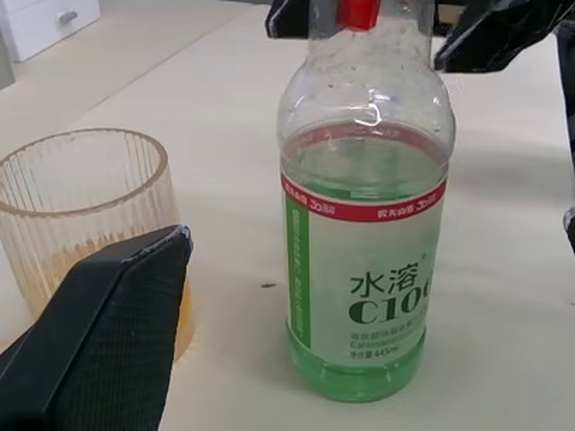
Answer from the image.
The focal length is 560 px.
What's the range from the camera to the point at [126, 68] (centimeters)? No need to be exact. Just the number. 56
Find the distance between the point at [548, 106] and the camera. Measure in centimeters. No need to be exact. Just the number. 47
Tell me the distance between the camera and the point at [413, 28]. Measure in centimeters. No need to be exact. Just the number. 17
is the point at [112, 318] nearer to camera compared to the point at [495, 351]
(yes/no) Yes.
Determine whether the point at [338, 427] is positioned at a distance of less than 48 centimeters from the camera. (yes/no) Yes.
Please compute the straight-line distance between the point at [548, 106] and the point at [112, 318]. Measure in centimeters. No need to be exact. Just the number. 48
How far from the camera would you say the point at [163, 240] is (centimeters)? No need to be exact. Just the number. 9
